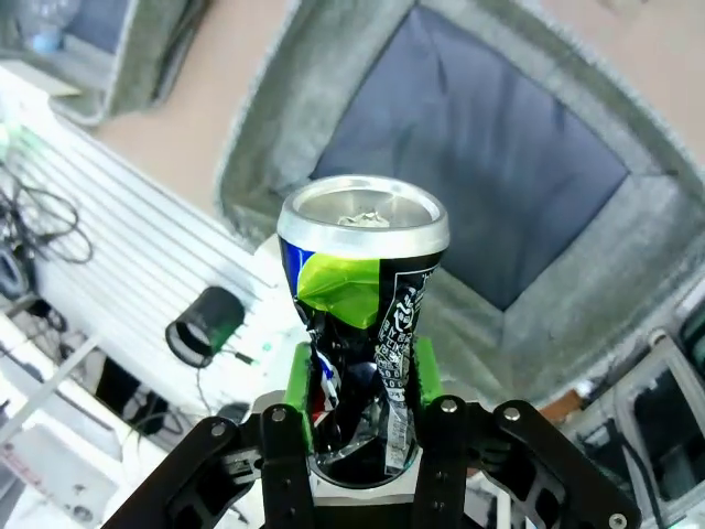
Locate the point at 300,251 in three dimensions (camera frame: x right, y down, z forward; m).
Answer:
(-0.014, -0.006, 0.107)

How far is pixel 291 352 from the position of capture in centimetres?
54.4

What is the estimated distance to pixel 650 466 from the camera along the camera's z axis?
2.804 ft

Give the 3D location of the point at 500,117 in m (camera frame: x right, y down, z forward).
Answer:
(0.107, -0.113, 0.264)

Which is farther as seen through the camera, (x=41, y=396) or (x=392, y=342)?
(x=41, y=396)

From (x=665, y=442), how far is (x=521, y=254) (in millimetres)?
1467

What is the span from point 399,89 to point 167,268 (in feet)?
1.548

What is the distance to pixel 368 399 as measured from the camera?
0.120m

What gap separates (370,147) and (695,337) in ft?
4.465

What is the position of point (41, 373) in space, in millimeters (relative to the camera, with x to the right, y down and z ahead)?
(-690, 221, 677)

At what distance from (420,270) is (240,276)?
0.490m

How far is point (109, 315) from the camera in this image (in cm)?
68.5

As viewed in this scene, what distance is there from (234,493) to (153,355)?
2.331 ft

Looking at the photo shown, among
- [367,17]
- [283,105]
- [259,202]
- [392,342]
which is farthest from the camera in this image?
[259,202]

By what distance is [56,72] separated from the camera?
29.3cm

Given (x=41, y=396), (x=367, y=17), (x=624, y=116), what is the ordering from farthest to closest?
(x=41, y=396)
(x=367, y=17)
(x=624, y=116)

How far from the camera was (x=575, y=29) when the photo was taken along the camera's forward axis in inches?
8.73

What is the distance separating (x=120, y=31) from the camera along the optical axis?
286 mm

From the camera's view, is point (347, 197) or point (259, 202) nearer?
point (347, 197)

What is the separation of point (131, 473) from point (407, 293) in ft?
2.846

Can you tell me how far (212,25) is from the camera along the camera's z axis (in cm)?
27.8

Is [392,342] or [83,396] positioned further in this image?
[83,396]

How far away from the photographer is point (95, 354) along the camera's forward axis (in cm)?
76.9
